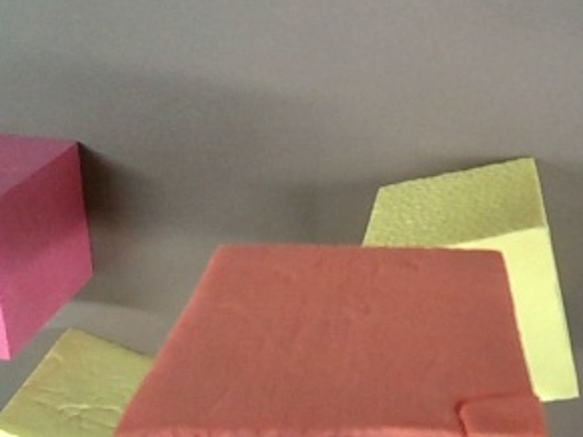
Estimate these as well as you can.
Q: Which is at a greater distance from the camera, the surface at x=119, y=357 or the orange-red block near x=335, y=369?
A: The surface at x=119, y=357.
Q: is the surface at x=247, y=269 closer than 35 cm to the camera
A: Yes.
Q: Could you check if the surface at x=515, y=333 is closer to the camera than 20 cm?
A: Yes.
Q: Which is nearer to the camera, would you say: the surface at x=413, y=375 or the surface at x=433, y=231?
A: The surface at x=413, y=375.
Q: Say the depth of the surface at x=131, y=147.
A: 31.2 cm.
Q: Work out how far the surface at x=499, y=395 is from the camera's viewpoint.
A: 11.3 cm.
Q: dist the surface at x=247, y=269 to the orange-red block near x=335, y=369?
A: 3.9 cm.
